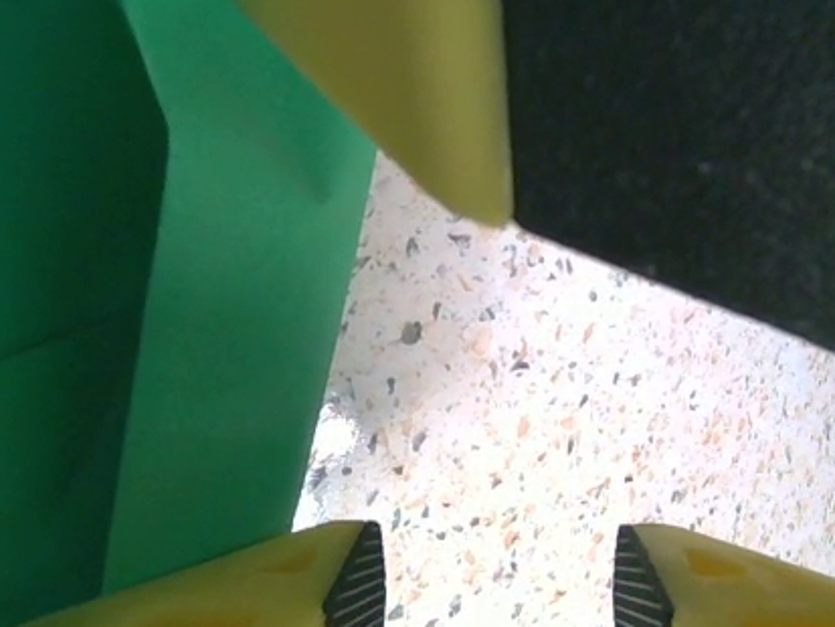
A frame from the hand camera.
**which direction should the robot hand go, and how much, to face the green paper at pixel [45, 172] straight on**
left: 4.4 cm, up: 4.7 cm

